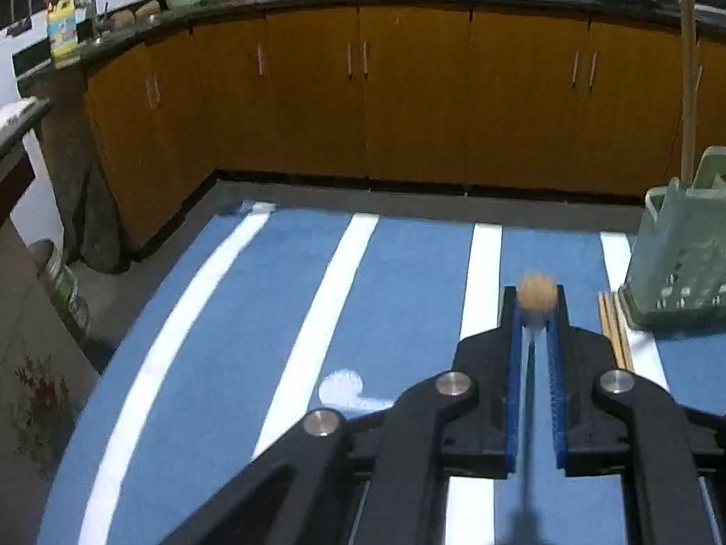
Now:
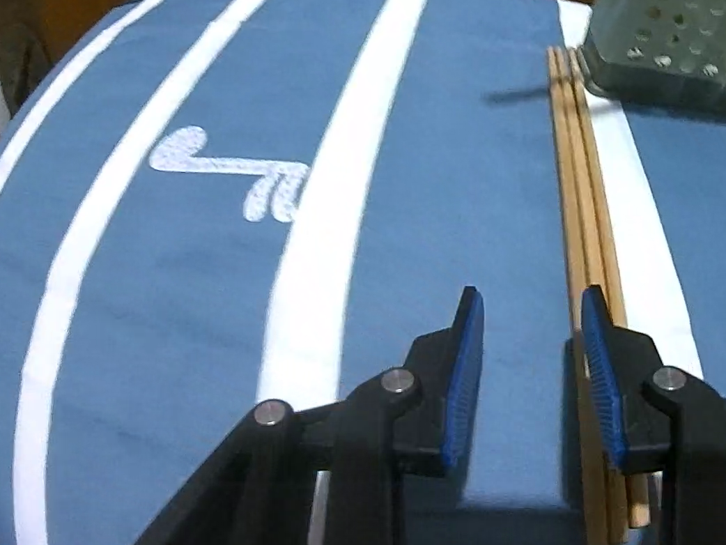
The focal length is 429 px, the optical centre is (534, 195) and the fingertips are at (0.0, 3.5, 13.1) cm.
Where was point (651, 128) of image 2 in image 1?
[674, 351]
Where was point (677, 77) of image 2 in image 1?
[693, 311]
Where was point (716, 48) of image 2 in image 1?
[720, 287]
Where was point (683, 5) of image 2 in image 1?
[693, 271]
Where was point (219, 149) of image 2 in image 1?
[376, 391]
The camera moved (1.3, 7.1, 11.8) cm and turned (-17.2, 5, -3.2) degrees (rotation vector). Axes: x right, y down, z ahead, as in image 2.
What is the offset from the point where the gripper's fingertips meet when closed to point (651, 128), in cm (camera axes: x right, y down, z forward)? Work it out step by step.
Same point in image 1: (674, 351)
Lens distortion: too large to triangulate
Depth by eye ≈ 24.5 cm
Right of the camera ≈ 6.9 cm
Down from the camera ≈ -3.9 cm
From the fingertips = (right, down, depth) − fingertips = (6.9, -3.9, 24.5) − (0.0, 3.5, 13.1) = (6.9, -7.4, 11.4) cm
Would closing now pinch that exact spot? no
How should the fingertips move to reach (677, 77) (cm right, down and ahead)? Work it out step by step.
Same point in image 1: (693, 311)
Lens distortion: too large to triangulate
Depth by eye ≈ 24.9 cm
Right of the camera ≈ 8.9 cm
Down from the camera ≈ -7.4 cm
From the fingertips = (right, down, depth) − fingertips = (8.9, -7.4, 24.9) − (0.0, 3.5, 13.1) = (8.9, -10.9, 11.8) cm
Would closing now pinch that exact spot? no
